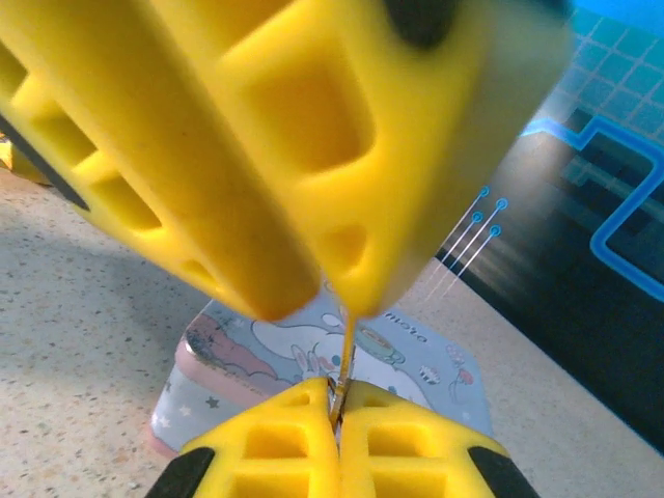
How far away does the spot at [335, 433] sit from the point where this was shot? No need to be exact.
7 centimeters
From this vantage point, how far off is the spot at [16, 303]? No need to be exact.
23 centimeters
the depth at the spot at [536, 393]? No need to be exact.
46 centimeters
Give the depth of the spot at [478, 476] relative to the camera. No need to be exact.
6 centimeters
What's the distance from my viewpoint to the spot at [485, 308]? No need to be exact.
59 centimeters
Which is closest to the camera between the spot at [270, 408] and the spot at [324, 306]?
the spot at [270, 408]
